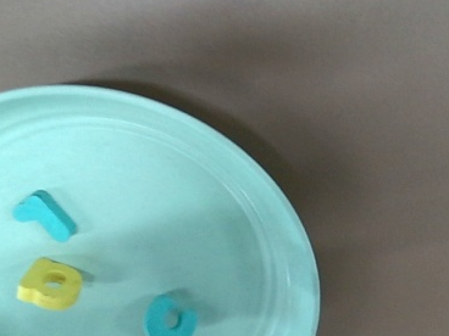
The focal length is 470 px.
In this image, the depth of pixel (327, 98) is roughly 0.196 m.
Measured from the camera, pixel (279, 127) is 0.200 m away.
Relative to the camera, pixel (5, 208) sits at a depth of 0.206 m.
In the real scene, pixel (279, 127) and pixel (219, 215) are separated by 0.046 m, point to point.
